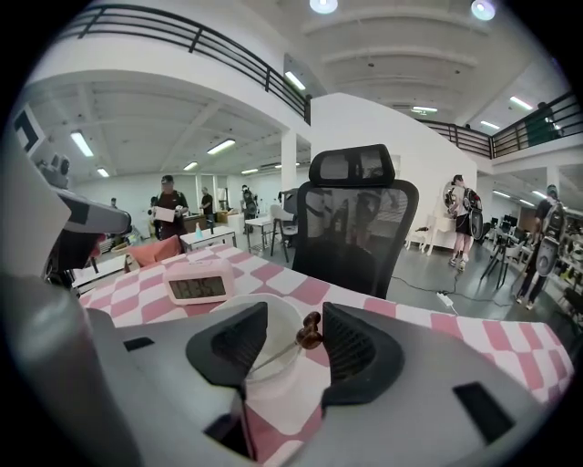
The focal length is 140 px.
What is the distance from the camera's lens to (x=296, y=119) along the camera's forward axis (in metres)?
2.622

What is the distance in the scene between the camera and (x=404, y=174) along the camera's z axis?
2382 millimetres

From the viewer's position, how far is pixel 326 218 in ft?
1.991

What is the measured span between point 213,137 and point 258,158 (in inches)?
98.96

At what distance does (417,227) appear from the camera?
2483 mm

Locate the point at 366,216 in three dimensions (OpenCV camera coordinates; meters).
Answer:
(0.287, -0.074, 0.508)

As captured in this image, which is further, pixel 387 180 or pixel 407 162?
pixel 407 162

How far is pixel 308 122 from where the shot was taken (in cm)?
326.2

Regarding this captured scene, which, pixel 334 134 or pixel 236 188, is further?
pixel 236 188

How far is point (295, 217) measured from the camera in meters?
2.460

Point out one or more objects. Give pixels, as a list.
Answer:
- thin metal spoon [308, 332]
- cup [271, 315]

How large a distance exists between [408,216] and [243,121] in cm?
351.1

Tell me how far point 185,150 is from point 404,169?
599.2 centimetres

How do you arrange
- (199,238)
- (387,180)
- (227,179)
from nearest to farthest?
(387,180) → (199,238) → (227,179)

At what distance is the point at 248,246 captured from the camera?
317.6cm

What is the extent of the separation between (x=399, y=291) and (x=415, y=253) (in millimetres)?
1574

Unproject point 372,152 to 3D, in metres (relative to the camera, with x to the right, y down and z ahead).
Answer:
(0.302, -0.321, 0.447)

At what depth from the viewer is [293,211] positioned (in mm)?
2460
